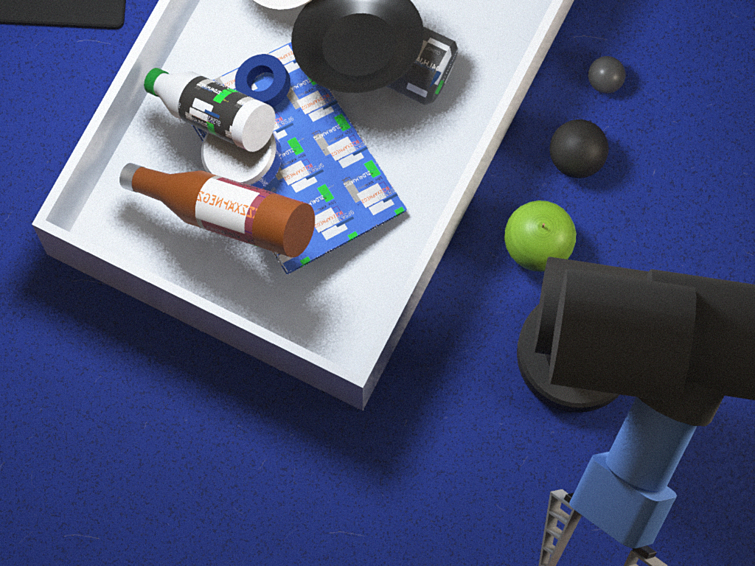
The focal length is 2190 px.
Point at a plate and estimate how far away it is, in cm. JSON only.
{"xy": [357, 43], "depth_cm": 244.2}
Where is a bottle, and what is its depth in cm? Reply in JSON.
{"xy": [213, 107], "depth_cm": 235.1}
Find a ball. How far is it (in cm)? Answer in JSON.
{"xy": [579, 148], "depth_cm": 244.4}
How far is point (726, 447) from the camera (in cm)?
242.3
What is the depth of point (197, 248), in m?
2.475
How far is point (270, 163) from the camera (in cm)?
238.6
